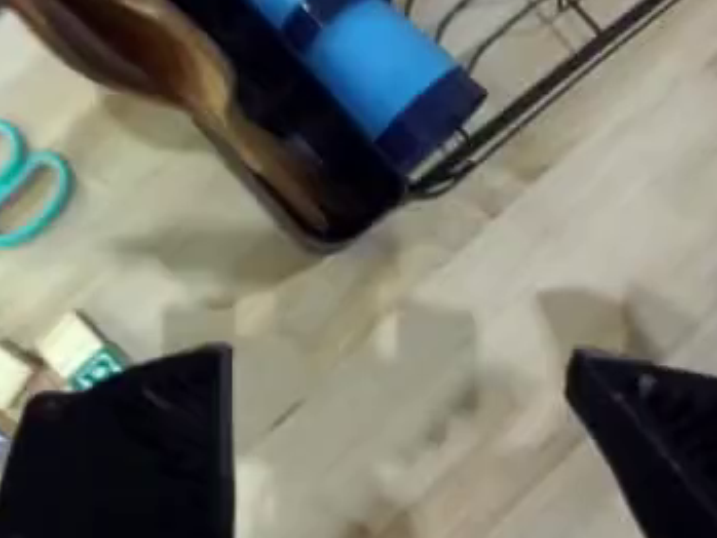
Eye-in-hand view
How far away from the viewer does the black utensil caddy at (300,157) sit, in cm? It's roughly 37.5 cm from the lens.
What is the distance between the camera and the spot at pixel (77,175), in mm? Somewhere near 462 mm.
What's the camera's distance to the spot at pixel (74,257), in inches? I'd estimate 17.9 in.
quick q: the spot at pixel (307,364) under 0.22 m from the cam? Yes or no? No.
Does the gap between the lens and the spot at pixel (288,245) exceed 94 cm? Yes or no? No.
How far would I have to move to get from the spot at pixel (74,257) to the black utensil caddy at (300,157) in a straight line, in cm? Around 17.7 cm, point to point.
